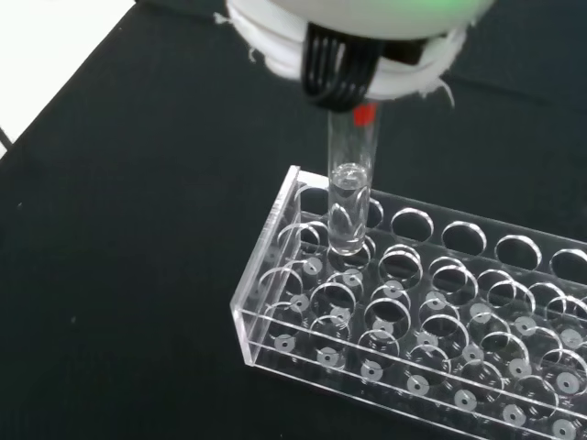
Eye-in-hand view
Can you see the rack? Return a boolean.
Answer:
true
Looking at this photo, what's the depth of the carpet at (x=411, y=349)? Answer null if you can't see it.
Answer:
null
